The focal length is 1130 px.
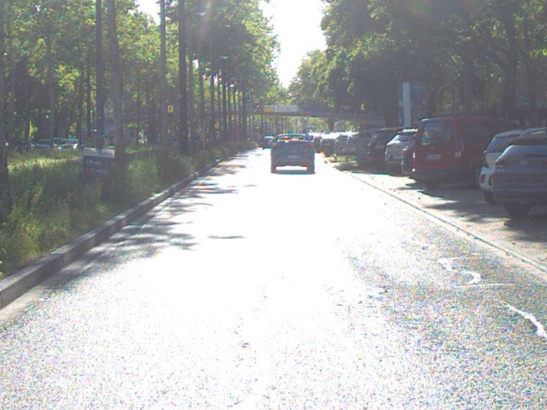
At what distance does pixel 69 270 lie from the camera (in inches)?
502

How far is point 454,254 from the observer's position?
1452 cm

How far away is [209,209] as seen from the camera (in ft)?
76.0

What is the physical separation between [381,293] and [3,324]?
363cm

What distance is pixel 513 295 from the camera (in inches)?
431

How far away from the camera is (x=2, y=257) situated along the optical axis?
39.9 ft

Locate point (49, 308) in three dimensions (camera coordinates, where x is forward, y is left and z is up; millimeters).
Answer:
(9985, 1954, -855)

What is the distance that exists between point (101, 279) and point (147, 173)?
1495cm

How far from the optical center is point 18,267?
11.8 meters

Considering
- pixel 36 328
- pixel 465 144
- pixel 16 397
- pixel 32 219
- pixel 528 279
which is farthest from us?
pixel 465 144

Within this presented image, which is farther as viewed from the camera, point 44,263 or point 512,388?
point 44,263

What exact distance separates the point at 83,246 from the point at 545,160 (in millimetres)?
8406

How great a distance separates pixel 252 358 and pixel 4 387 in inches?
72.2

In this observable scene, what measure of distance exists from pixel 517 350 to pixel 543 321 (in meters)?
1.35

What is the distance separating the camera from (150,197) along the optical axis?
80.1 ft

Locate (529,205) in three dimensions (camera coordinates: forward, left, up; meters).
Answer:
(20.14, -4.55, 0.00)

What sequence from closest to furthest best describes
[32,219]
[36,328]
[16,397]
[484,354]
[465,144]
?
[16,397] < [484,354] < [36,328] < [32,219] < [465,144]

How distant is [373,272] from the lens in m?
12.7

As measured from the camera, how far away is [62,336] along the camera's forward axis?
8683 mm

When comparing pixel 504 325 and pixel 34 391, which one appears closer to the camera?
pixel 34 391

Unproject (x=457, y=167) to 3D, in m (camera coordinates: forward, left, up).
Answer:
(29.20, -4.76, 0.93)

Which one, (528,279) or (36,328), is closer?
(36,328)

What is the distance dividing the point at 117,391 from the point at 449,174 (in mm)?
23180
